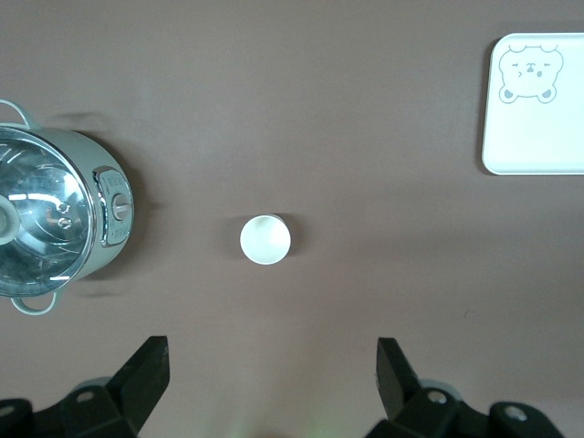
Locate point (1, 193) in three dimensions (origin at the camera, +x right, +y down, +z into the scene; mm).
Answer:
(-448, -44, 535)

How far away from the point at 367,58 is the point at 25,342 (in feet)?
2.644

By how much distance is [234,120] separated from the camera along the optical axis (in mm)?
591

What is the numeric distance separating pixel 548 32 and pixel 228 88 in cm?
52.2

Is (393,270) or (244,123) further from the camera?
(393,270)

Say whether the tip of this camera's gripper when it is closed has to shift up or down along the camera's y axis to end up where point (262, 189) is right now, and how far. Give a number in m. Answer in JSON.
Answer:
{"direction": "up", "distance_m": 0.120}

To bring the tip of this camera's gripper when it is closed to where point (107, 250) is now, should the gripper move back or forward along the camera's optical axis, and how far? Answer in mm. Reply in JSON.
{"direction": "forward", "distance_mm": 378}

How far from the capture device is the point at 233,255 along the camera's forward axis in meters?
0.634

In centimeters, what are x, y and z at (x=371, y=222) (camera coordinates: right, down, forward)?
(13.5, -0.1, 62.0)

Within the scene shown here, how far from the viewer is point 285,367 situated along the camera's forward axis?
67.1 cm

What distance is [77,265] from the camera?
1.652 ft

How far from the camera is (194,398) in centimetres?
68.5

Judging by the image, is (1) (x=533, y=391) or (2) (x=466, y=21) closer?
(2) (x=466, y=21)

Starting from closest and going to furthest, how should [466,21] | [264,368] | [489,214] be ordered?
[466,21]
[489,214]
[264,368]

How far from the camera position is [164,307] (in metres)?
0.652

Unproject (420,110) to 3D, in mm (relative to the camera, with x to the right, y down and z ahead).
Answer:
(208, -186, 585)

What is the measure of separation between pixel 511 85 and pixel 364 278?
0.403 meters

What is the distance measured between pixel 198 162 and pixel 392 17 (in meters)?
0.394

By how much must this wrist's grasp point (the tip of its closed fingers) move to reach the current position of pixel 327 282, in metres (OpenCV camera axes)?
(0.069, 0.045, 0.476)

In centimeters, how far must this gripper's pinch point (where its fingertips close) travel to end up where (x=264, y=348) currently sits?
53.1

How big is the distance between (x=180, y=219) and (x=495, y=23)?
2.006 ft

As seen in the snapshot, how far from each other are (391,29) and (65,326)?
0.780m

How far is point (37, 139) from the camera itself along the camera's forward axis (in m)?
0.466

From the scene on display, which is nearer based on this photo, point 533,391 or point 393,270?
point 393,270

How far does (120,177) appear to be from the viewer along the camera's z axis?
0.555 m

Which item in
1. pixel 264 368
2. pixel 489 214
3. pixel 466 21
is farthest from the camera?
pixel 264 368

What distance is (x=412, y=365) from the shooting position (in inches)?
26.29
